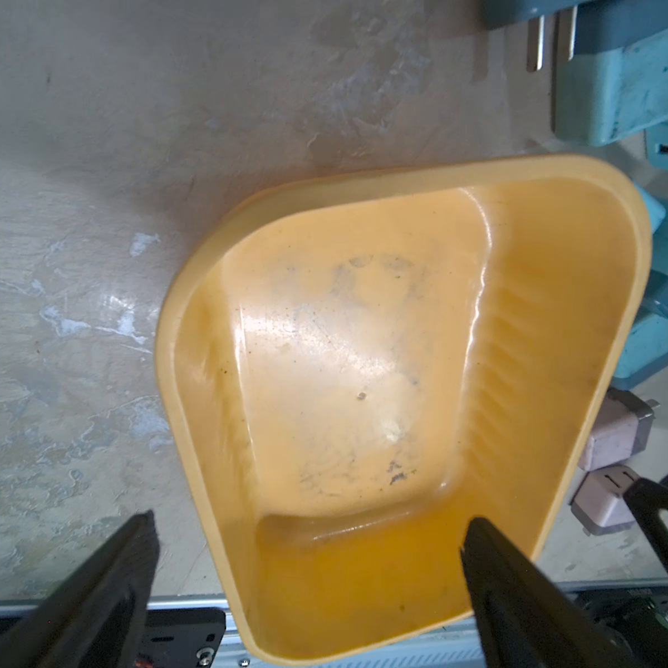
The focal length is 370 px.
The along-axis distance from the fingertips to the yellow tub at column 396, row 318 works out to 11 cm.
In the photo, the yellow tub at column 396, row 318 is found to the right of the gripper.
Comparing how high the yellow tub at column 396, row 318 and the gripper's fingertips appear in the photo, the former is higher.
